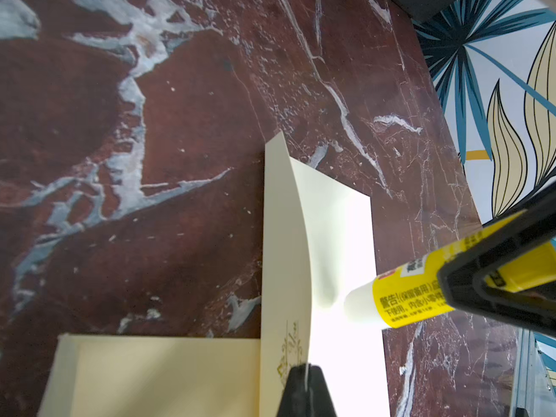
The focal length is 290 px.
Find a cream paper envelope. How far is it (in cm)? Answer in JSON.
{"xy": [151, 403], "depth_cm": 10.3}
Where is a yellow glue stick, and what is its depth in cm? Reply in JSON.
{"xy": [399, 298], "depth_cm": 13.1}
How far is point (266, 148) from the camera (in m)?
0.17
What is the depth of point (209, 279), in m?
0.13
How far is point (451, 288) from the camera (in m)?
0.11
